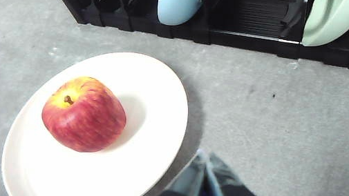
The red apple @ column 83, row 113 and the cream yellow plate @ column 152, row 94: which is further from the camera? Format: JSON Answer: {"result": "cream yellow plate"}
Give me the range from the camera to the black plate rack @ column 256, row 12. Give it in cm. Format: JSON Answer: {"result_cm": 40.2}
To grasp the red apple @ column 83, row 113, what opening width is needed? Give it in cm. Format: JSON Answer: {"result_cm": 7.4}
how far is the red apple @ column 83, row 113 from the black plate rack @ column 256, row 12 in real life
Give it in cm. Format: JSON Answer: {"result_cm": 24.6}
